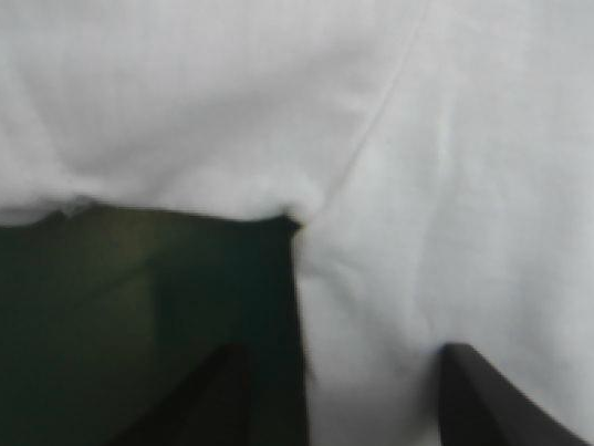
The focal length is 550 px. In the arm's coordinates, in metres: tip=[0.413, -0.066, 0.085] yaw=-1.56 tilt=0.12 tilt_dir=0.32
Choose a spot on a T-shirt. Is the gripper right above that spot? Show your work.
T-shirt: at (492, 167)
Where the gripper would land: (351, 376)
Error right in the picture: about 0.030 m
Error up in the picture: about 0.046 m
Picture right, in the arm's axes = (cos(yaw), sin(yaw)) = (cos(-1.56), sin(-1.56)) = (0.011, -1.000)
Picture up, in the arm's axes = (-sin(yaw), cos(yaw)) = (1.000, 0.011)
Move = error right * picture right + error up * picture up = 0.030 * (0.011, -1.000) + 0.046 * (1.000, 0.011) = (0.046, -0.029) m
New position = tip + move = (0.413, -0.066) + (0.046, -0.029) = (0.459, -0.095) m
Length of the move = sqrt(0.046^2 + (-0.029)^2) = 0.054 m
Lined up (within 0.02 m)? 0.054 >= 0.02, so no
